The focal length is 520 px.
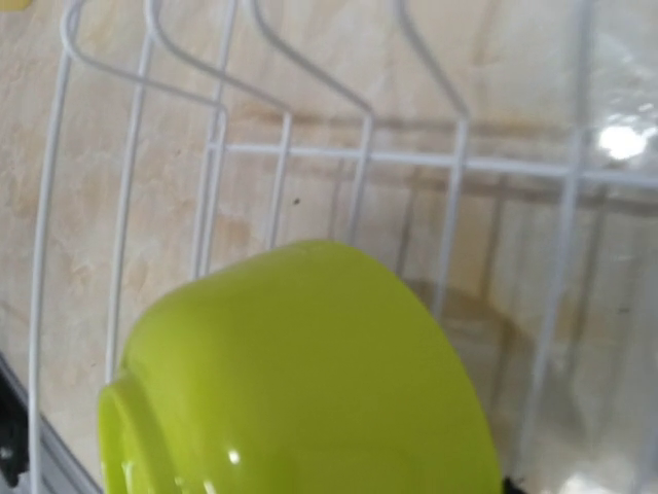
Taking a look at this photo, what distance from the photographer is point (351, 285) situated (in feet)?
0.332

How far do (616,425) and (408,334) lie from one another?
0.078 metres

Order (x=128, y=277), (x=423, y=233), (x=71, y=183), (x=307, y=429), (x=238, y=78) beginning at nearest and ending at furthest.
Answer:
(x=307, y=429) < (x=423, y=233) < (x=238, y=78) < (x=128, y=277) < (x=71, y=183)

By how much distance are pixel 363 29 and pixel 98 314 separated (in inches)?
8.49

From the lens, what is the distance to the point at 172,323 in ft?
0.323

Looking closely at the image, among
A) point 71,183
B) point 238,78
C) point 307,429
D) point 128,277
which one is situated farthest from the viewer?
point 71,183

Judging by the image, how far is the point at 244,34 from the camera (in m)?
0.218

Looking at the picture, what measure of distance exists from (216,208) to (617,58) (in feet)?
0.539

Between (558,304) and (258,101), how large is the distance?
0.140 metres

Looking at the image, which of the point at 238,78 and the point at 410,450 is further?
the point at 238,78

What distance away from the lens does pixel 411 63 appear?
168mm

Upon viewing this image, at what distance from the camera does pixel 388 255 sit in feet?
0.567

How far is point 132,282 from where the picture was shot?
266 millimetres

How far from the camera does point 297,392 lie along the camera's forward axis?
8.6cm

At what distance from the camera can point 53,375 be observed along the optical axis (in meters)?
0.327

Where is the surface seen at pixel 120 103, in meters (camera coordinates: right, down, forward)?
(-0.115, -0.081, 0.280)

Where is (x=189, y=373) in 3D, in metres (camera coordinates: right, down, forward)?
(-0.024, 0.022, 0.089)

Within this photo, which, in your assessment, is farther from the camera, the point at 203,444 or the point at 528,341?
the point at 528,341

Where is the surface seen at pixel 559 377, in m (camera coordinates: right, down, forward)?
(0.066, 0.036, 0.137)

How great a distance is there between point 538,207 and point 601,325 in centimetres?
3.7

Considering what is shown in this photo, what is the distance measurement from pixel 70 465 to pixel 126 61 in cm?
25.8

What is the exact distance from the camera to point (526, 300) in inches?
5.67

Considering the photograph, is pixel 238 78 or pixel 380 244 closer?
pixel 380 244
